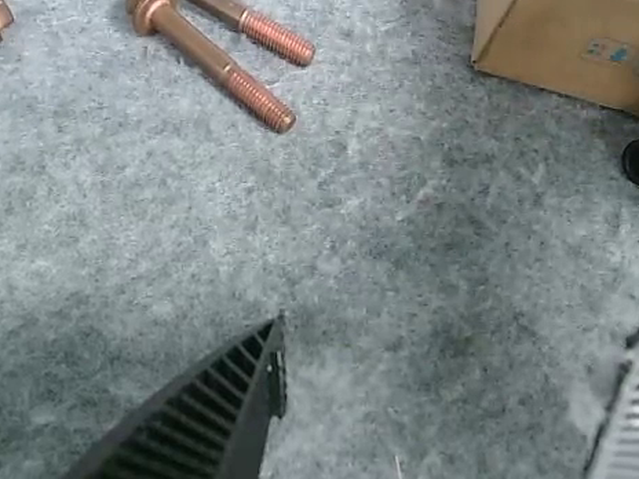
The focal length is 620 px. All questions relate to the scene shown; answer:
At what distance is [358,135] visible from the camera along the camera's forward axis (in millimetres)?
231

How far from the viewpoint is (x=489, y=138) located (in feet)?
0.794

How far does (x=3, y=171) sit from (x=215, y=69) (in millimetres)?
79

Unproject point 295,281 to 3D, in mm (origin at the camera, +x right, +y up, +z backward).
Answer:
(-8, -14, -200)

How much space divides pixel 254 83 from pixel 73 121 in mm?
63

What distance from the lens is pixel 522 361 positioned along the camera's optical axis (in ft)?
0.660

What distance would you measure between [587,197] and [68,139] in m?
0.189

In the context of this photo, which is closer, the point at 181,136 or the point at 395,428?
the point at 395,428

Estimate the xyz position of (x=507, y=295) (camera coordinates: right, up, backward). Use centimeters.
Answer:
(6.4, -1.9, -21.2)

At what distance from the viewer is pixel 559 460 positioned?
7.39 inches

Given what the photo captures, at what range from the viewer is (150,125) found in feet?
0.713

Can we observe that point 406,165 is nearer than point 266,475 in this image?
No

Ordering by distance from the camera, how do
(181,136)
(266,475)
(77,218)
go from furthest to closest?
(181,136)
(77,218)
(266,475)

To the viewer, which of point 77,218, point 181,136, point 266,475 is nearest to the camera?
point 266,475

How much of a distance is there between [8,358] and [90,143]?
7.5cm

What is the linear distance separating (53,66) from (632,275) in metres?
0.220

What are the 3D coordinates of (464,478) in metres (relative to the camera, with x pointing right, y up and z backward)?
(0.042, -0.069, -0.181)

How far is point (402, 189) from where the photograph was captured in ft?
0.735

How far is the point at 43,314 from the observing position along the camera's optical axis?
0.182 meters

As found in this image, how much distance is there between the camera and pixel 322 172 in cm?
22.1

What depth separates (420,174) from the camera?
0.750ft

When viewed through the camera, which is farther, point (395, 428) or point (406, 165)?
point (406, 165)

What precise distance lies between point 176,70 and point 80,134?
0.043 meters
